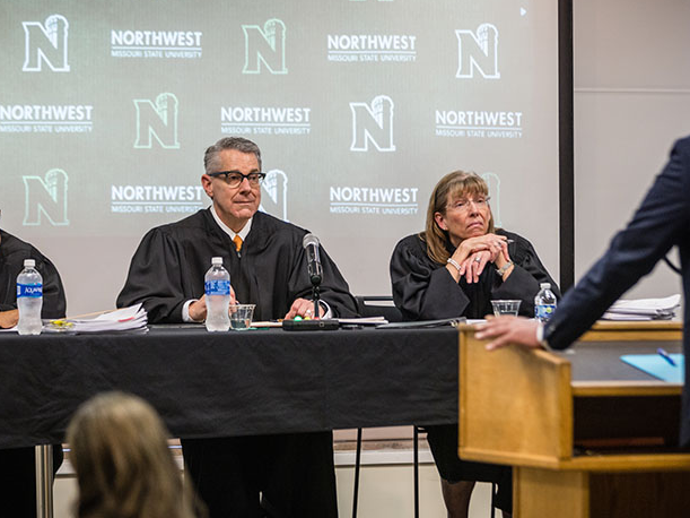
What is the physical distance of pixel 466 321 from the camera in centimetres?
771

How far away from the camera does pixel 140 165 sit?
1095 cm

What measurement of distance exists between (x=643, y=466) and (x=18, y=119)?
652 centimetres

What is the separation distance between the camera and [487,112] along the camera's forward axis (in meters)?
11.4

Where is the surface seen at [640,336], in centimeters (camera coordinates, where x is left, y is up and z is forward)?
(-74, -19, 568)

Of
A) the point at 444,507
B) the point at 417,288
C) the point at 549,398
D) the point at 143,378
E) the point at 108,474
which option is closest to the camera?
the point at 108,474

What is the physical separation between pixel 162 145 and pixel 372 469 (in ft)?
6.10

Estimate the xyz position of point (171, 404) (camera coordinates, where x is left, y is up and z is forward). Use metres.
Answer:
(0.51, -0.43, 6.72)

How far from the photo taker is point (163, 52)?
435 inches

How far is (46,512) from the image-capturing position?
24.5 feet

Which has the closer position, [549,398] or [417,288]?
[549,398]

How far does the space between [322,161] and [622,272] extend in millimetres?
6752

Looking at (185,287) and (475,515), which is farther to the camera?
(475,515)

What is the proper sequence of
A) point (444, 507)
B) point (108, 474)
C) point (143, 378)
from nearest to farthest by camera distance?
point (108, 474) → point (143, 378) → point (444, 507)

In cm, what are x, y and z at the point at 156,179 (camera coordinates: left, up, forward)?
(91, 38, 1096)

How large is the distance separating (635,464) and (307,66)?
21.8 ft

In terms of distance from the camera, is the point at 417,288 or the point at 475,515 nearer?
the point at 417,288

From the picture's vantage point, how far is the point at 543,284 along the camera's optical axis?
8.31 meters

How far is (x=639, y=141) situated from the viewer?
12010 millimetres

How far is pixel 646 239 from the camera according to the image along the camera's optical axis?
4424 mm

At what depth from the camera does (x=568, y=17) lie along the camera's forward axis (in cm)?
1159

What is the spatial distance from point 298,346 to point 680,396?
1.96m

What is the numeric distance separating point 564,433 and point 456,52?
6811mm
